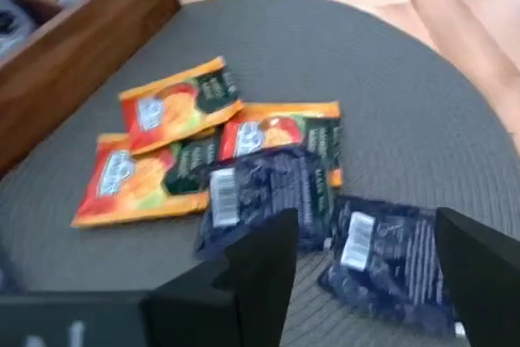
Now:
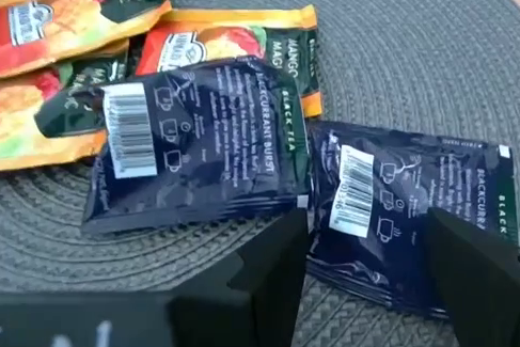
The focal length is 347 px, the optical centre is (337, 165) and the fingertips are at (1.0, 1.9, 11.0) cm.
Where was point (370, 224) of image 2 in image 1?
[367, 261]
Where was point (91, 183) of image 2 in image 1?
[198, 228]
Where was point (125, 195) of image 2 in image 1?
[219, 237]
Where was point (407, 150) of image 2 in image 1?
[396, 215]
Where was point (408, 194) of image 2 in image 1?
[394, 244]
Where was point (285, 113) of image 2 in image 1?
[317, 185]
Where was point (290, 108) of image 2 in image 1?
[321, 182]
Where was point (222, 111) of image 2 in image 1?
[277, 184]
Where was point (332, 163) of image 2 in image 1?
[345, 224]
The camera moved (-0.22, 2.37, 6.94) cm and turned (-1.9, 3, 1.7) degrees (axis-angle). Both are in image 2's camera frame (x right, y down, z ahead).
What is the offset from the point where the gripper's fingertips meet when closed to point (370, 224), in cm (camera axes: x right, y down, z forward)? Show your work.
Same point in image 1: (367, 261)
Lens distortion: small
Without the rotation = (367, 261) rotated by (1.9, -3, -1.7) degrees = (351, 248)
Parallax in y = 248 − 224 = 24 px
Pixels from centre = 248 − 165 = 83 px
Depth = (focal length × move down − pixels from centre × move ahead) ÷ parallax = (347 × 2.37 − 83 × 6.94) ÷ 24 = (822.39 − 576.02) ÷ 24 = 246.37 ÷ 24 = 10.3 cm
Right of the camera = (x − centre x) × depth ÷ focal length = (370 − 337) × 10.3 ÷ 347 = 1.0 cm
Down from the camera = (y − centre y) × depth ÷ focal length = (224 − 165) × 10.3 ÷ 347 = 1.8 cm
Offset = (right, down, depth) − fingertips = (1.0, 1.8, 10.3) − (1.0, 1.9, 11.0) = (0.0, -0.1, -0.7) cm
Between the fingers? yes
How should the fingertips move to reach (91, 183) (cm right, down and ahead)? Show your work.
Same point in image 1: (198, 228)
Lens distortion: small
Without the rotation = (198, 228) rotated by (1.9, -3, -1.7) degrees = (179, 222)
Parallax in x = 179 − 91 = 88 px
Pixels from centre = 179 − 337 = -158 px
Depth = (focal length × move right − pixels from centre × move ahead) ÷ parallax = (347 × (-0.22) − (-158) × 6.94) ÷ 88 = (-76.34 − (-1096.52)) ÷ 88 = 1020.18 ÷ 88 = 11.6 cm
Right of the camera = (x − centre x) × depth ÷ focal length = (91 − 337) × 11.6 ÷ 347 = -8.2 cm
Down from the camera = (y − centre y) × depth ÷ focal length = (183 − 165) × 11.6 ÷ 347 = 0.6 cm
Offset = (right, down, depth) − fingertips = (-8.2, 0.6, 11.6) − (1.0, 1.9, 11.0) = (-9.2, -1.3, 0.6) cm
Between the fingers? no
